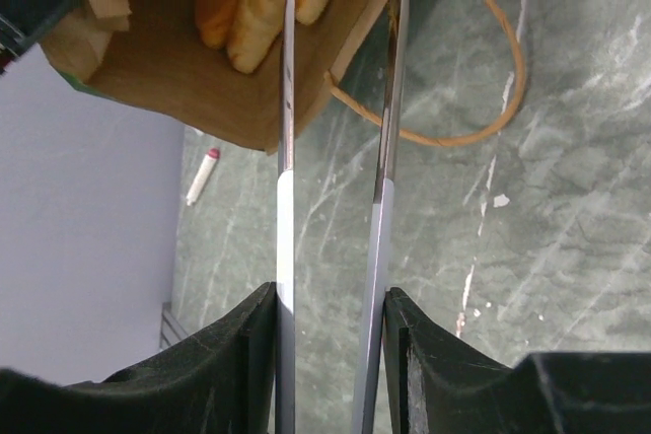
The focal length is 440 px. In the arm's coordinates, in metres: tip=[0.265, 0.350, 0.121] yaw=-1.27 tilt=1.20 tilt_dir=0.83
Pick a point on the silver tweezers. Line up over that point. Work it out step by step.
Silver tweezers: pixel (382, 215)
Where the gripper would land: (518, 288)
Offset right in the picture ≈ 0.017 m (measured in the arm's xy plane; from this camera angle, the point appears left of the landing spot)
Offset up in the picture ≈ 0.026 m
Picture right, in the arm's axes = (cos(yaw), sin(yaw)) = (cos(-1.27), sin(-1.27)) = (0.296, -0.955)
Picture up, in the arm's axes = (-sin(yaw), cos(yaw)) = (0.955, 0.296)
Move = offset right * picture right + offset up * picture up = 0.017 * (0.296, -0.955) + 0.026 * (0.955, 0.296) = (0.030, -0.009) m
Target = tip + move = (0.265, 0.350) + (0.030, -0.009) = (0.295, 0.341) m
Distance to move = sqrt(0.030^2 + (-0.009)^2) = 0.031 m
Lined up before moving (within 0.02 m)? 0.031 >= 0.02, so no
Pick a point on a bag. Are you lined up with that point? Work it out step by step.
Bag: pixel (144, 63)
Where the gripper would land: (518, 288)
Offset right in the picture ≈ -0.168 m
Offset up in the picture ≈ 0.140 m
Picture right, in the arm's axes = (cos(yaw), sin(yaw)) = (cos(-1.27), sin(-1.27)) = (0.296, -0.955)
Picture up, in the arm's axes = (-sin(yaw), cos(yaw)) = (0.955, 0.296)
Move = offset right * picture right + offset up * picture up = -0.168 * (0.296, -0.955) + 0.140 * (0.955, 0.296) = (0.084, 0.202) m
Target = tip + move = (0.265, 0.350) + (0.084, 0.202) = (0.349, 0.552) m
Distance to move = sqrt(0.084^2 + 0.202^2) = 0.219 m
Lined up (within 0.02 m)? 0.219 >= 0.02, so no
